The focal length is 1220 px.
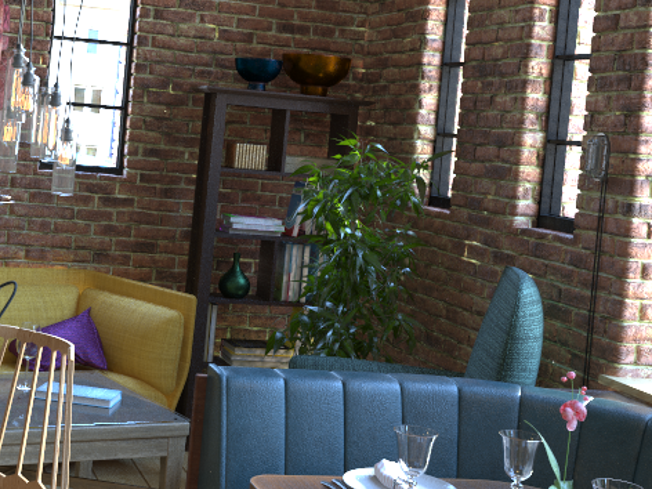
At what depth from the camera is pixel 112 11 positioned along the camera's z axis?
5729mm

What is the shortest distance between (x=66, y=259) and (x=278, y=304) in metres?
1.01

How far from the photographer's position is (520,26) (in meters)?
4.62

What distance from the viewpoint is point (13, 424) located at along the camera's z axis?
3.76 meters

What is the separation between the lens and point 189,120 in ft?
19.1

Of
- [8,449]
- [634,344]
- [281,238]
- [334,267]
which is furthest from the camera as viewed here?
[281,238]

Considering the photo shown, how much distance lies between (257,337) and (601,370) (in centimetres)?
232

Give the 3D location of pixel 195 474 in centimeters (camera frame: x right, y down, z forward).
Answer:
(-37, 64, 346)

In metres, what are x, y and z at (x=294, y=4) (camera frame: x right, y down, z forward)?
(-0.15, -1.17, 5.91)

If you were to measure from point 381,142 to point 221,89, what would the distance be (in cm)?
83

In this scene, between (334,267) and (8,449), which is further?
(334,267)

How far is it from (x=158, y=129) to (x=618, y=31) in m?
2.42

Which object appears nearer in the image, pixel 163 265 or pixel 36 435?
pixel 36 435

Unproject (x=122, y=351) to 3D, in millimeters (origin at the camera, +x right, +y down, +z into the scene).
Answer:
(-877, 464, 5243)

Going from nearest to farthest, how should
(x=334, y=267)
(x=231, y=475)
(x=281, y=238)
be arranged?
1. (x=231, y=475)
2. (x=334, y=267)
3. (x=281, y=238)

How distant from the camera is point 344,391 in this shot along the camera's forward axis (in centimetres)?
345

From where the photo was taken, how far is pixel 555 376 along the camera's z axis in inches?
169

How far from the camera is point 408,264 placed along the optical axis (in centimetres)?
493

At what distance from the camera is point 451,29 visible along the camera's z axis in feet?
17.9

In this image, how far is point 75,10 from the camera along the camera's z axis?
5667mm

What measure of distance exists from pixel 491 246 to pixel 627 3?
1.14 meters

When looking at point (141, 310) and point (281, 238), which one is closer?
point (141, 310)

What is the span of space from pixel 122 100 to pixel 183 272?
2.91 ft
